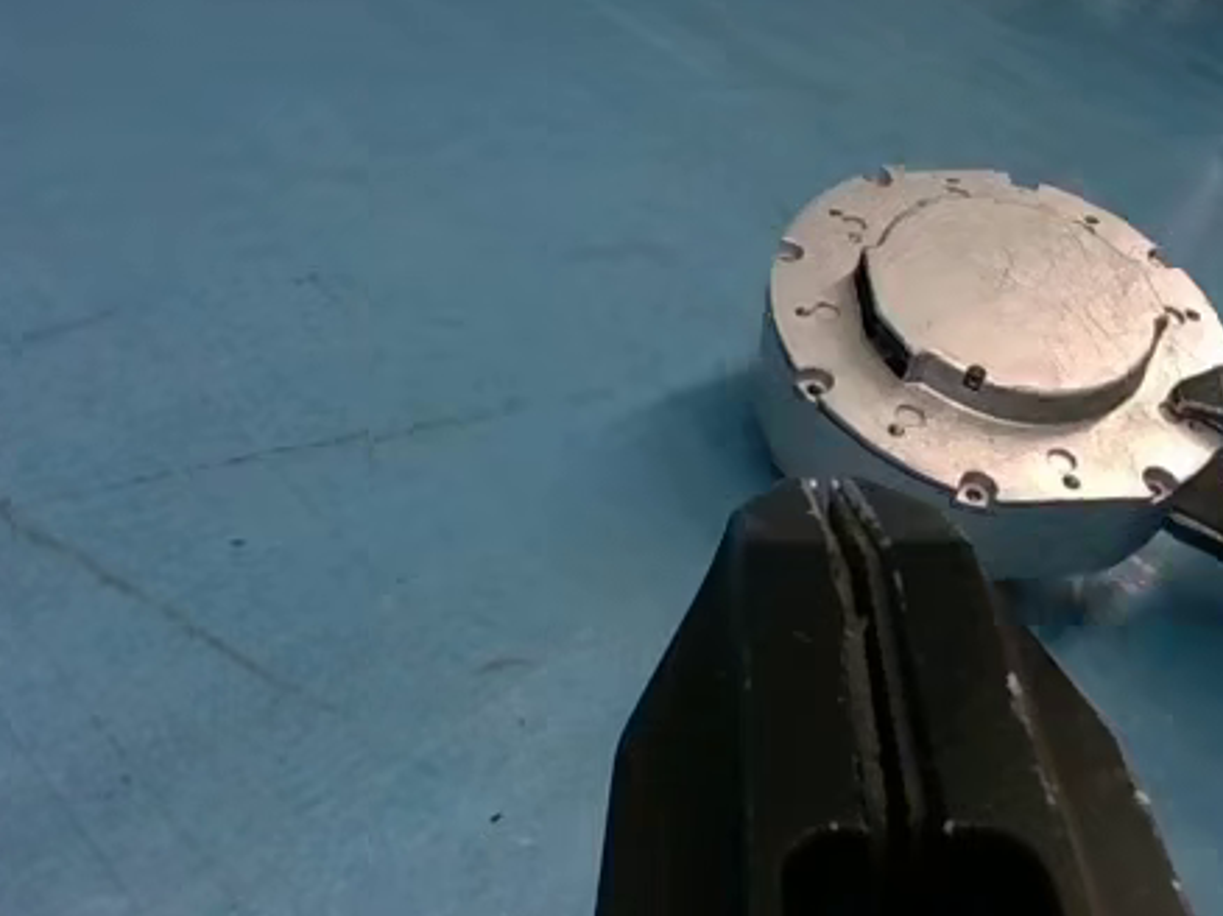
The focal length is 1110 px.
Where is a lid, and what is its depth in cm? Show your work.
Location: (1003, 303)
Edge pixels: (775, 259), (1201, 466)
Span in the image = sqrt((1201 - 775)^2 + (466 - 259)^2) = 474 px
Real span ≈ 8.8 cm
Depth = focal length * real span / span in the image = 1110 * 8.8 / 474 = 20.6 cm
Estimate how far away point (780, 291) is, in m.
0.214
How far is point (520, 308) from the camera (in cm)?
24.2
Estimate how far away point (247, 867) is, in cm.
13.4
